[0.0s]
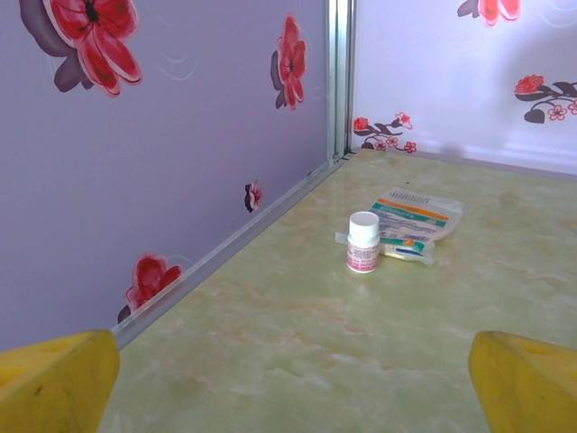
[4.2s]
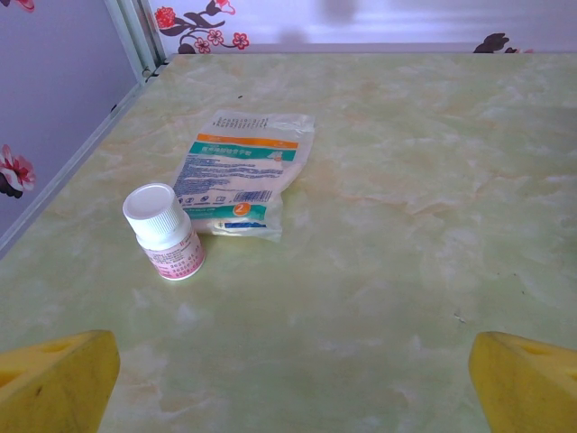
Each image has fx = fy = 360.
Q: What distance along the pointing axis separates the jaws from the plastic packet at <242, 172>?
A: It's 15.8 cm.
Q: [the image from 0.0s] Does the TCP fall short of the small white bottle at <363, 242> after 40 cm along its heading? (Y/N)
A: N
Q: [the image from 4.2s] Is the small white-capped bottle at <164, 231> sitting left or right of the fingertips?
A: The answer is left.
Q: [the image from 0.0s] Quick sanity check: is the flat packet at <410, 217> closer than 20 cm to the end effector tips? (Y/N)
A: N
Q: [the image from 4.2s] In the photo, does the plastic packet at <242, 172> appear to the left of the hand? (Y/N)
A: Y
